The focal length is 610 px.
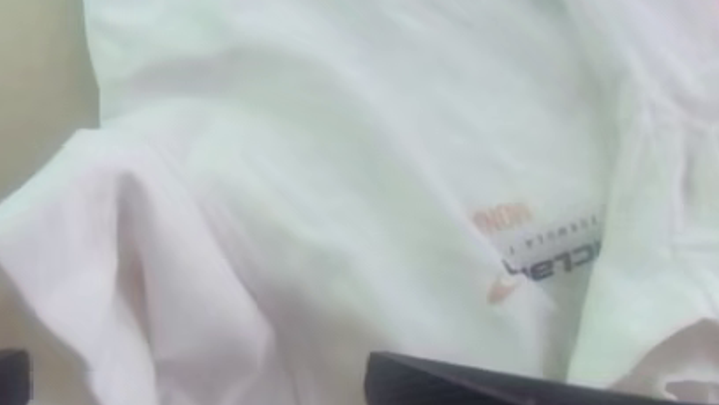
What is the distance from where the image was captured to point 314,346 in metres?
0.18

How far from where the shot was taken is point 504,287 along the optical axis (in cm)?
19.1

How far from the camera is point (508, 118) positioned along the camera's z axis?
0.23 metres

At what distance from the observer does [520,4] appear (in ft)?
0.83

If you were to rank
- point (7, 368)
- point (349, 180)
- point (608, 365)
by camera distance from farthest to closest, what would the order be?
point (349, 180) > point (608, 365) > point (7, 368)

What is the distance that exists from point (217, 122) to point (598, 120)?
0.15 m

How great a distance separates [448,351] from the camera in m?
0.18

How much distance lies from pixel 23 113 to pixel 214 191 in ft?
0.33

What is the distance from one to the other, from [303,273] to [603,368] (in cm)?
9.8

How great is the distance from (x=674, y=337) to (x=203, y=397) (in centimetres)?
14.4

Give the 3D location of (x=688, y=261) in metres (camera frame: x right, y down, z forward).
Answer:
(0.116, 0.019, 0.187)

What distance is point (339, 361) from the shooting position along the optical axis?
18.0 centimetres

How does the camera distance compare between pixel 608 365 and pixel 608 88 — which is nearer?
pixel 608 365

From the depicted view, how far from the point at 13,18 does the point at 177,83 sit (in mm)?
87

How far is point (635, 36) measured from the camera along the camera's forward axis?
246mm

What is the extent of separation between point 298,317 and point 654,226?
0.435 feet

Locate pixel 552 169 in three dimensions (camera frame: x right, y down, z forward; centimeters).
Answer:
(7.6, -1.2, 22.8)

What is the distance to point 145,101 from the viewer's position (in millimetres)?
226

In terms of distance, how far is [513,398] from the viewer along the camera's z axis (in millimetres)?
74

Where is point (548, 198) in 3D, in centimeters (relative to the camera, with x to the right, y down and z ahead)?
(7.3, -0.2, 22.3)

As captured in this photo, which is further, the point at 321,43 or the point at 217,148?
the point at 321,43

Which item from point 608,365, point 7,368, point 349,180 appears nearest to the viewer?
point 7,368

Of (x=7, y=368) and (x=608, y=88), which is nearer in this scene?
(x=7, y=368)
